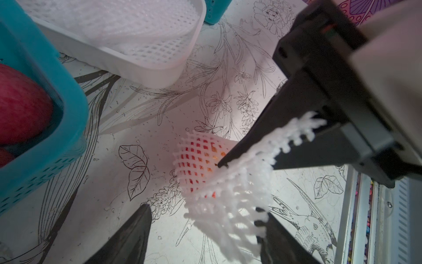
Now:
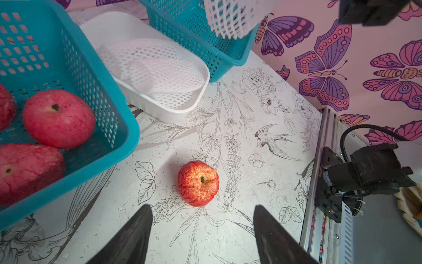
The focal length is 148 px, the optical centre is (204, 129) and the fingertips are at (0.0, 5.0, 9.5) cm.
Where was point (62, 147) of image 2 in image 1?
[3, 143]
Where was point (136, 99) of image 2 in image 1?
[101, 59]
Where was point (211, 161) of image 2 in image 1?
[220, 132]
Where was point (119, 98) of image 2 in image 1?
[42, 49]
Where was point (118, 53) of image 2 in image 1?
out of view
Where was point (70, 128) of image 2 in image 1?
out of view
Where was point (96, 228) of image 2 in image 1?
[78, 237]
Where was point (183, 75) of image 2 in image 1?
[162, 7]
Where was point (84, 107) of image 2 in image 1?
[10, 78]
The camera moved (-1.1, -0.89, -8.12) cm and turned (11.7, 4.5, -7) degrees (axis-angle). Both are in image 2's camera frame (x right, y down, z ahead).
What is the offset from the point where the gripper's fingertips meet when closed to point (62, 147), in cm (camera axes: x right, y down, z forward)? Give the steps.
Match in image 1: (3, 143)
Lens distortion: small
With the camera's turn undone = (3, 143) rotated by (-11.7, -4.5, 7) degrees = (-42, 148)
Parallax in x = -42 - 62 = -104 px
Pixels from centre = -42 - 204 = -246 px
Depth = (focal length * move right - pixels from centre * move ahead) / parallax = (148 * (-1.1) - (-246) * (-8.12)) / (-104) = (-162.8 - 1997.52) / (-104) = -2160.32 / (-104) = 20.8 cm
Right of the camera = (x - centre x) * depth / focal length = (62 - 204) * 20.8 / 148 = -20.0 cm
Down from the camera = (y - centre y) * depth / focal length = (147 - 129) * 20.8 / 148 = 2.5 cm
From the fingertips = (right, down, depth) - fingertips = (-20.0, 2.5, 20.8) - (0.0, 5.0, 9.5) = (-20.0, -2.5, 11.3) cm
Between the fingers? no
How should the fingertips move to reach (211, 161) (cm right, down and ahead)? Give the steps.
Match in image 1: (220, 132)
Lens distortion: small
With the camera's turn undone = (220, 132) rotated by (-11.7, -4.5, 7) degrees = (206, 164)
Parallax in x = 206 - 211 = -5 px, too small to triangulate
Depth by eye ~ 31.3 cm
Right of the camera ~ 1.6 cm
Down from the camera ~ 6.4 cm
From the fingertips = (right, down, depth) - fingertips = (1.6, 6.4, 31.3) - (0.0, 5.0, 9.5) = (1.6, 1.4, 21.8) cm
Between the fingers? no
